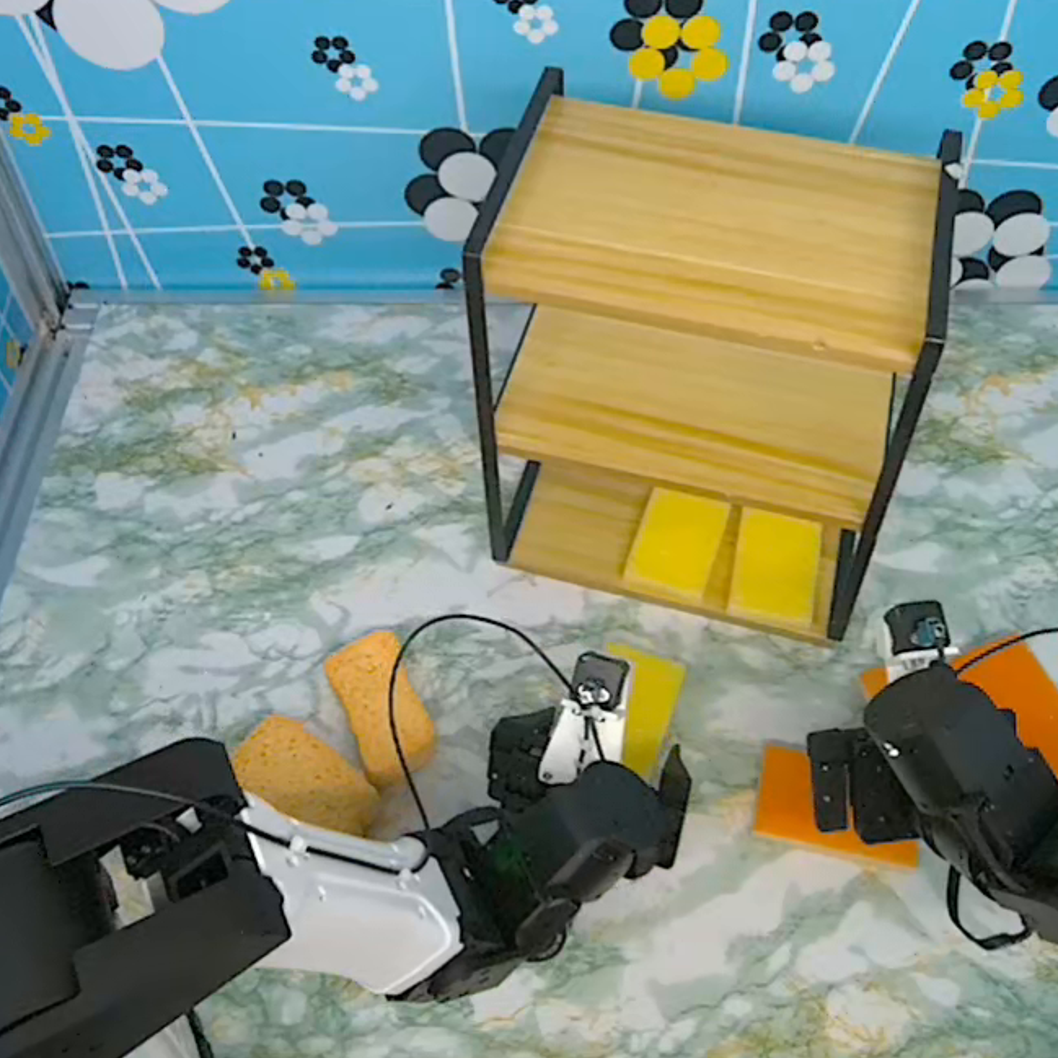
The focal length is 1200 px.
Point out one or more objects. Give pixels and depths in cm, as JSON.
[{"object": "wooden three-tier shelf black frame", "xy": [664, 302], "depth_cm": 75.5}]
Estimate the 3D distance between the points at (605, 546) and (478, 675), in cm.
15.5
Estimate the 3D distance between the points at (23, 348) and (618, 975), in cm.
85.8
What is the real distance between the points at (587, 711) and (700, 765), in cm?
21.9
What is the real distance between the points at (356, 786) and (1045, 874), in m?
0.485
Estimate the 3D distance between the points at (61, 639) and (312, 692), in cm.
21.8
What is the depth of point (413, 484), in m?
1.083
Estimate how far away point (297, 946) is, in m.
0.533
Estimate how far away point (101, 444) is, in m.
1.118
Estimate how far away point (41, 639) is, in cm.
98.8
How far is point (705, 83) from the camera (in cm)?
108.9
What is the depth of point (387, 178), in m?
1.170
